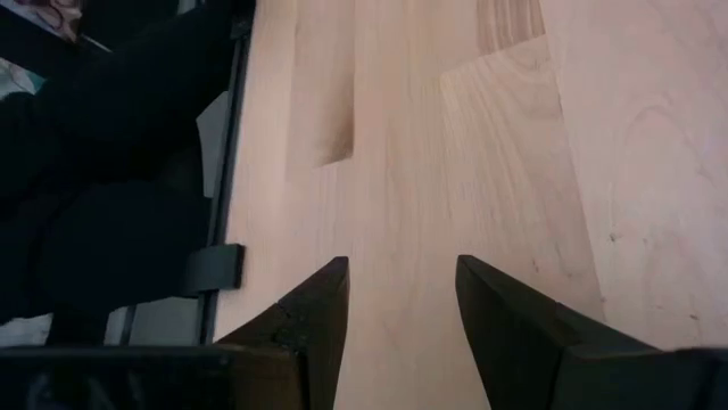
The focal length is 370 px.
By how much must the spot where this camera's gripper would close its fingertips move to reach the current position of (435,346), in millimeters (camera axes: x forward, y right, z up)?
(27, 15, -33)

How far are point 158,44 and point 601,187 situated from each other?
33.9 cm

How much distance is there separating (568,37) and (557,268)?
0.090 meters

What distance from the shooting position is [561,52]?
0.142 m

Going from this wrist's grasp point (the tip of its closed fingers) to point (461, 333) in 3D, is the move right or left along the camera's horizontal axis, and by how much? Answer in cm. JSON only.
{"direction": "right", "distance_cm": 2.4}

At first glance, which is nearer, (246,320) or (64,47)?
(246,320)

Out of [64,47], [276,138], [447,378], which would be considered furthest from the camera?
[64,47]

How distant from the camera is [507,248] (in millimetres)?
132

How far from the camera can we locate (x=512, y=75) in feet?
0.494

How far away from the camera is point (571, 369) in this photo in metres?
0.056

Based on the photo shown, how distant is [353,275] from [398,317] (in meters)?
0.028

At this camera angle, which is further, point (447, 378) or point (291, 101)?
point (291, 101)

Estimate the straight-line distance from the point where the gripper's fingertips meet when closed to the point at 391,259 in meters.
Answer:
0.047

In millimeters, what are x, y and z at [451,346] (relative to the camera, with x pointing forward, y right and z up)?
(133, 31, -51)

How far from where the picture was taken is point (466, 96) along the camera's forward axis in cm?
15.9

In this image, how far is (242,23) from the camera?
0.896 feet

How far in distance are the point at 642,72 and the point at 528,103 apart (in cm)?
3.7

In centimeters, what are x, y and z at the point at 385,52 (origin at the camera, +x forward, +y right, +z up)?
(19.1, 1.0, 8.0)

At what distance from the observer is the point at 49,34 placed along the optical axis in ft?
4.913

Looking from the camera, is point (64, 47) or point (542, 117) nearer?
point (542, 117)

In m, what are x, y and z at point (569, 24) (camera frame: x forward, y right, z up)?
(0.144, 0.080, 0.072)

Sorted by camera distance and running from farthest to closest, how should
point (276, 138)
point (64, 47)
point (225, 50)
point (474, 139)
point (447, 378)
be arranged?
point (64, 47), point (225, 50), point (276, 138), point (474, 139), point (447, 378)

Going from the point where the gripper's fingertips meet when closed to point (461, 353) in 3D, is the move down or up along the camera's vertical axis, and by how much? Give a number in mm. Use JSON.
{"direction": "down", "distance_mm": 34}

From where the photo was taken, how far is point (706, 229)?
10.5 cm

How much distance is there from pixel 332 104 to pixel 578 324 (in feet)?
0.544

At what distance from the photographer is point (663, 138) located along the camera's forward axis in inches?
4.61

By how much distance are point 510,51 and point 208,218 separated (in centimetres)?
19.2
